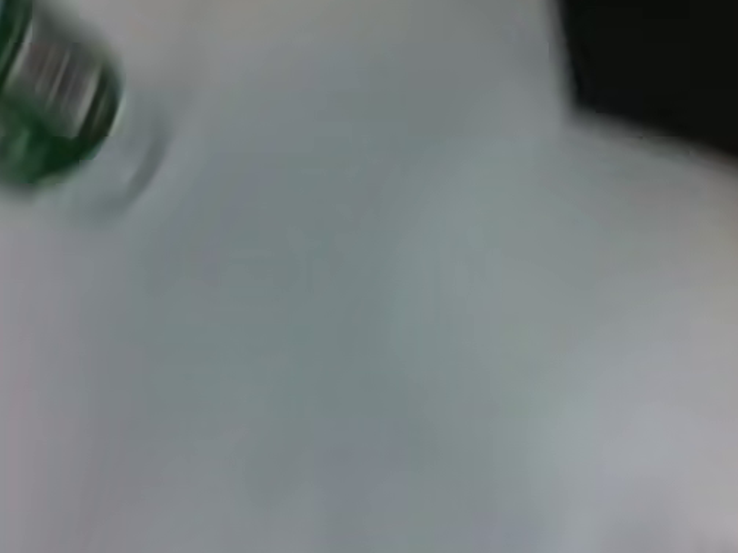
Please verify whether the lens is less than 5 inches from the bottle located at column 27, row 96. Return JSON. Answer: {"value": false}
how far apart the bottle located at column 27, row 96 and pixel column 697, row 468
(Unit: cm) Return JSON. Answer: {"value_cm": 20.7}
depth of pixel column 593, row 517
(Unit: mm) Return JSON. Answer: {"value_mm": 233}
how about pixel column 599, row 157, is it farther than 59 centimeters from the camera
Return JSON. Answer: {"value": false}
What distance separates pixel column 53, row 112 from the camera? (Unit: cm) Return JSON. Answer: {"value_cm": 26.2}
